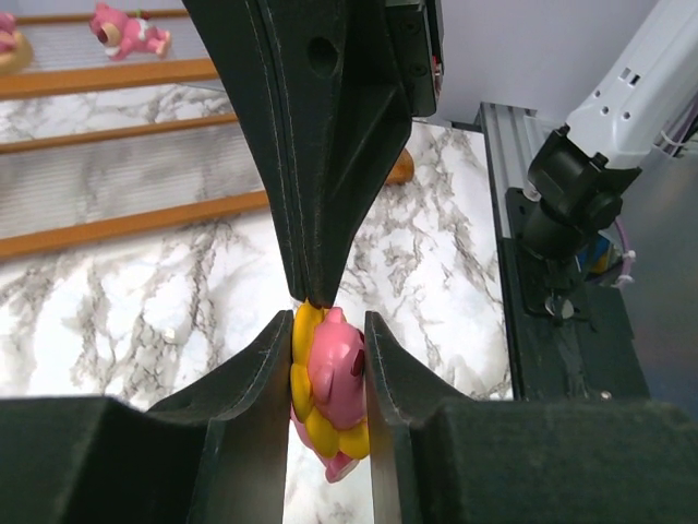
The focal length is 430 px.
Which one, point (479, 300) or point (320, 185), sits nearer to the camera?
point (320, 185)

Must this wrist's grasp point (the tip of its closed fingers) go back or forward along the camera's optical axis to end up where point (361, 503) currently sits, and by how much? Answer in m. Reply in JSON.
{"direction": "forward", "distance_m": 0.172}

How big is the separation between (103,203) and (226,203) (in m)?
0.14

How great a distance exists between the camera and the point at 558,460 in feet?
0.10

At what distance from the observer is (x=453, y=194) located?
0.56 m

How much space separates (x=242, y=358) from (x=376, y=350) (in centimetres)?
3.1

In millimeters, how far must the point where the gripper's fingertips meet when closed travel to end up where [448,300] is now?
319

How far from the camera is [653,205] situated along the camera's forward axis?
1.899ft

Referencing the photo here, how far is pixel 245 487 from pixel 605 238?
22.29 inches

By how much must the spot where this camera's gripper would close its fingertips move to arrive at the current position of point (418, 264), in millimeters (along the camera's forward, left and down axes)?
(326, -80, -22)

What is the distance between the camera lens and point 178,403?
2.79 inches

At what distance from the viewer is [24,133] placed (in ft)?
1.81

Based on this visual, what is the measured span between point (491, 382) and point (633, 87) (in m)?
0.27

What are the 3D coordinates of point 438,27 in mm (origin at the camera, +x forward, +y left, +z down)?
(142, -29, -80)

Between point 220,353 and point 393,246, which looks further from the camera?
point 393,246

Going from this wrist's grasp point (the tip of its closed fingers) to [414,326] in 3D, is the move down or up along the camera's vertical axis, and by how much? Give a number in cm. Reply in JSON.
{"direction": "down", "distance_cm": 4.1}

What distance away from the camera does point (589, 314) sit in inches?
17.62

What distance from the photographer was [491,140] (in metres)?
0.64

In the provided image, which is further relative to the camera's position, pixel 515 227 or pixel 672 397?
pixel 515 227

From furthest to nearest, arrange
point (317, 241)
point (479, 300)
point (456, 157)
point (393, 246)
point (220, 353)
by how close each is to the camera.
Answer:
point (456, 157), point (393, 246), point (479, 300), point (220, 353), point (317, 241)

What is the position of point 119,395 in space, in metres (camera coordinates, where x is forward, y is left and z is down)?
(0.353, 0.194, 0.107)

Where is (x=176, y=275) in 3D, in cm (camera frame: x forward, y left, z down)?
(43.4, 17.9, 0.9)

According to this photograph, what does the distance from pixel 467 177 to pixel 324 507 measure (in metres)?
0.44

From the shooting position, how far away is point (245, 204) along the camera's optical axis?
477mm

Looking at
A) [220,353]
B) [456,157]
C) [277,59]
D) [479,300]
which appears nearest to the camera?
[277,59]

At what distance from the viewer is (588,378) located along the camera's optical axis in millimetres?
404
